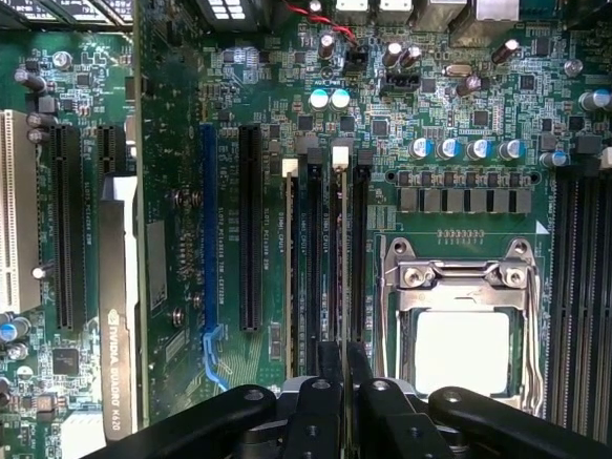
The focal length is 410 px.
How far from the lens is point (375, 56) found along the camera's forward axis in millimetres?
184

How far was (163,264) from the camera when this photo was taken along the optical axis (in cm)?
13.3

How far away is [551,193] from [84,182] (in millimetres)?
214

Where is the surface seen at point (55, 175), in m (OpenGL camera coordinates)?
(-0.109, 0.023, -0.179)

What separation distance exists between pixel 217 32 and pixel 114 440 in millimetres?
163

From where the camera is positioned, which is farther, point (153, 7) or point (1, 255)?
point (1, 255)

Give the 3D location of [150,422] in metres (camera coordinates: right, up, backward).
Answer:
(-0.046, -0.057, -0.122)

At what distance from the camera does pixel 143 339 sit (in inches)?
4.70

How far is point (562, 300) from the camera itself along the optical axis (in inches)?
7.48

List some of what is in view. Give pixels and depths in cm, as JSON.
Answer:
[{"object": "processor socket", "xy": [460, 319], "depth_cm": 18.5}, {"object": "white end latch", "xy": [339, 158], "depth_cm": 16.7}, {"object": "motherboard", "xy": [480, 108], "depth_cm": 18.5}]

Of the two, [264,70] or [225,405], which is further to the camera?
[264,70]

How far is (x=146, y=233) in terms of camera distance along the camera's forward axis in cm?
12.0

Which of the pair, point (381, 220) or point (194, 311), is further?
point (381, 220)

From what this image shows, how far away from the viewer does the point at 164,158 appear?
132 millimetres

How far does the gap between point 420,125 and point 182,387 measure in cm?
14.7

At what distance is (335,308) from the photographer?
188 mm

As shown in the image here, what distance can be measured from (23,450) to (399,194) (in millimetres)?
212

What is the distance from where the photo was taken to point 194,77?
6.42 inches
